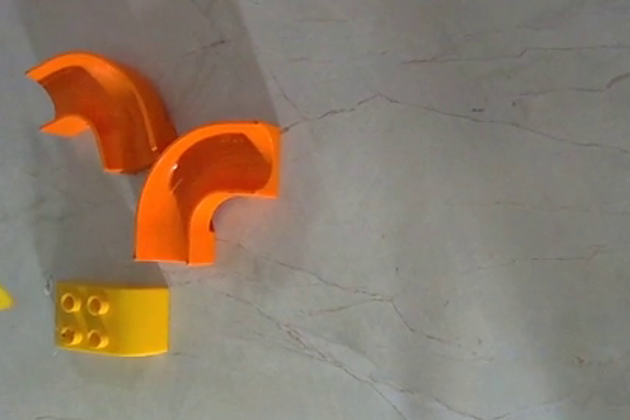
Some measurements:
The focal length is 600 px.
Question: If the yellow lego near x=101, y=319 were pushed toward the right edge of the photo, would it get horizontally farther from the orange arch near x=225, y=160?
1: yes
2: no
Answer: 2

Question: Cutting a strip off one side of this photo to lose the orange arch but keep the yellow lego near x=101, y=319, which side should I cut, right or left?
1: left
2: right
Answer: 2

